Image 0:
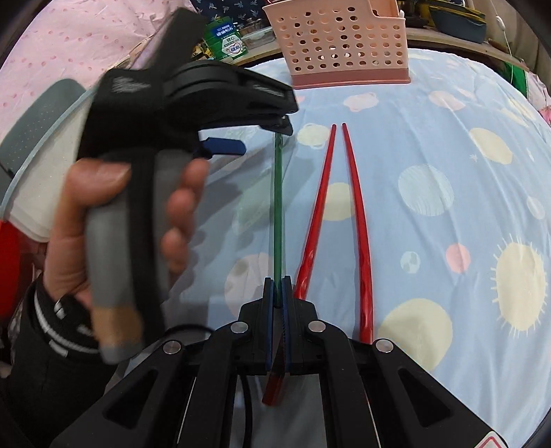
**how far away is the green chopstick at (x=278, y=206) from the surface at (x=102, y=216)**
4.8 inches

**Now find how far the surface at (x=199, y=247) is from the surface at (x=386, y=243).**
5.6 inches

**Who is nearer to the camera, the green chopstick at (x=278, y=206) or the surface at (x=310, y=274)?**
the surface at (x=310, y=274)

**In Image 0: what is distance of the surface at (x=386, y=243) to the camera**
4.8 inches

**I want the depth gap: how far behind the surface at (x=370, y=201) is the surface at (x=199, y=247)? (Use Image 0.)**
1.4 inches

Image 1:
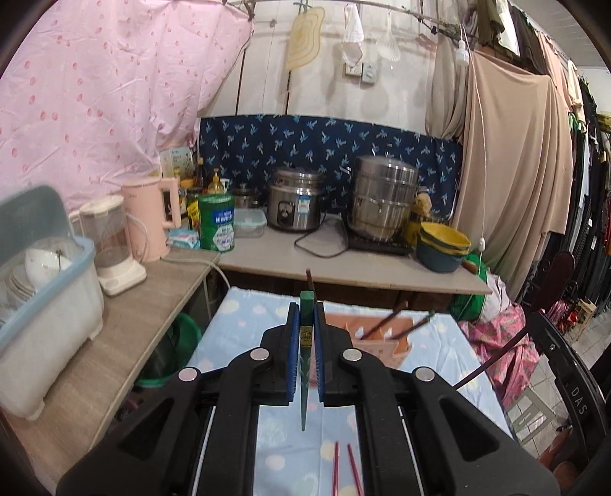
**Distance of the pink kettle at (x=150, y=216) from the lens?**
22.0 inches

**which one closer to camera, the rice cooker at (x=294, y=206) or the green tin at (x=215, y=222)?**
the green tin

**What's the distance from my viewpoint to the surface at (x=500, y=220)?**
39.5 inches

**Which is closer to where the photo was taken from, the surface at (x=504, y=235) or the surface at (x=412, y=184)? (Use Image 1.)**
the surface at (x=412, y=184)

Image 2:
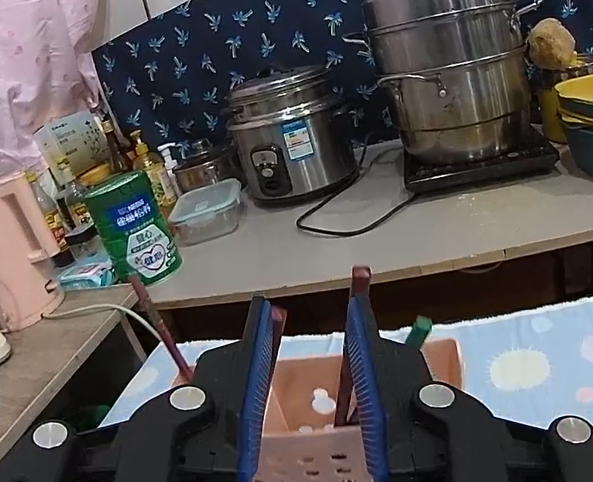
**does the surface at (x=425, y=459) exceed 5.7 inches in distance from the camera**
no

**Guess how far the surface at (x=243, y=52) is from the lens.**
42.4 inches

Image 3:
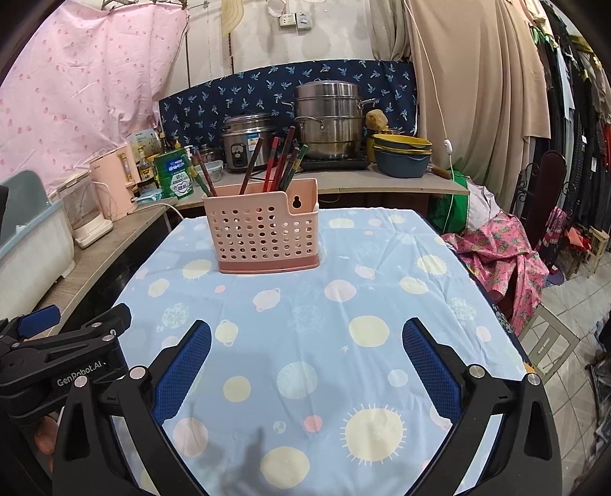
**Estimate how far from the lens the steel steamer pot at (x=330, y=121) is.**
30.2 inches

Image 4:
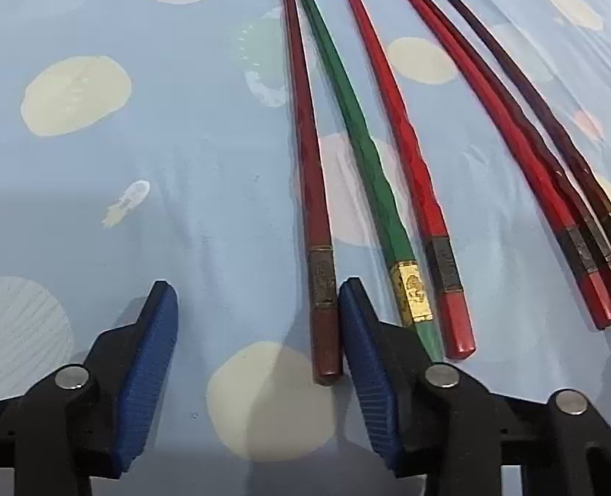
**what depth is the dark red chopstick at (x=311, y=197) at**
5.7 inches

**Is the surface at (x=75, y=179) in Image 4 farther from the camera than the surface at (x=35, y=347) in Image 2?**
no

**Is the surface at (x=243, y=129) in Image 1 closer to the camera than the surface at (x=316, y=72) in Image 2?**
no

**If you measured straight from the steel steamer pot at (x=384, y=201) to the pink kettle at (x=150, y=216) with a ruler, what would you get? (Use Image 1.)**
30.7 inches

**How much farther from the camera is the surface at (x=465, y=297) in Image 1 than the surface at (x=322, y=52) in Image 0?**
25.9 inches

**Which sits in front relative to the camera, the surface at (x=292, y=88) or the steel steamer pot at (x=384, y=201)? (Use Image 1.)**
the steel steamer pot at (x=384, y=201)

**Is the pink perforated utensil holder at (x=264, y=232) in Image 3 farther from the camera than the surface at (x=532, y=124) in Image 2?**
no

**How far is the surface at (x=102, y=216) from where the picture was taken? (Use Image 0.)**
2.7 inches

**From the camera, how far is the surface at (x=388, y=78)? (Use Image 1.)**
39.6 inches

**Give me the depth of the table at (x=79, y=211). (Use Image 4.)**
5.2 inches

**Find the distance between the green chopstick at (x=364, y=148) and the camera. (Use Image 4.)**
6.2 inches

